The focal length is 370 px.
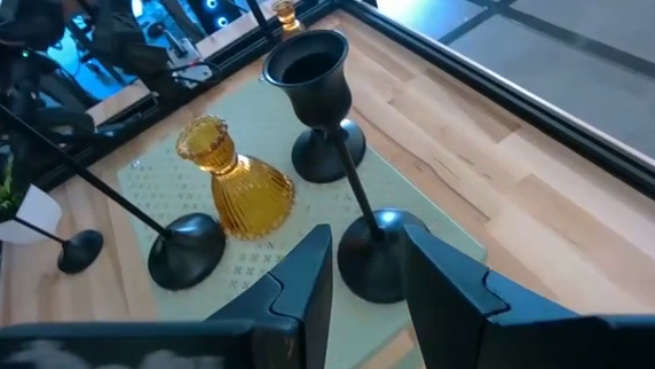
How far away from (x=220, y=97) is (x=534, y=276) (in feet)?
1.86

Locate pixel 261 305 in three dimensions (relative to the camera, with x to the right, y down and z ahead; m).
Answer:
(-0.011, 0.020, 0.063)

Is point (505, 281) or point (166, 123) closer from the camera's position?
point (505, 281)

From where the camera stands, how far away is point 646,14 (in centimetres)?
157.7

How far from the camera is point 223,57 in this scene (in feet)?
2.40

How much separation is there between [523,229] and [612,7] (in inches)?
75.04

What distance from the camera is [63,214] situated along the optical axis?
0.62m

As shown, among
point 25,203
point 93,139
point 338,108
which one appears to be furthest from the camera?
point 93,139

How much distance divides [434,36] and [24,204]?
188.2cm

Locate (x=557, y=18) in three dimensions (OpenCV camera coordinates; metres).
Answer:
(1.097, -0.791, 1.728)

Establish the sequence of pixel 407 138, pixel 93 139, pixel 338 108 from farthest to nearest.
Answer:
pixel 93 139 → pixel 407 138 → pixel 338 108

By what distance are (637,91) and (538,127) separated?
1.36 meters

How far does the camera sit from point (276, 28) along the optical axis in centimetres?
74.7

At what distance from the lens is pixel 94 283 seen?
0.52m

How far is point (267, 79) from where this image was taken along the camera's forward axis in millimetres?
133

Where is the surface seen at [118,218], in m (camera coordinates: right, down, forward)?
(-0.320, 0.052, 0.579)

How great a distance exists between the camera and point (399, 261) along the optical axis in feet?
0.78

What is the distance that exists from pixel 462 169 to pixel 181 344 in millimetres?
444

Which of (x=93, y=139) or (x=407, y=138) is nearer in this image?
(x=407, y=138)

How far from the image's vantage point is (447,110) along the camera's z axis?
0.50 metres

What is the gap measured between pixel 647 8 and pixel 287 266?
2228mm

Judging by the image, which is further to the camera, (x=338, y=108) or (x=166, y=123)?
(x=166, y=123)

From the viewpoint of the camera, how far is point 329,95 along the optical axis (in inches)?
5.25
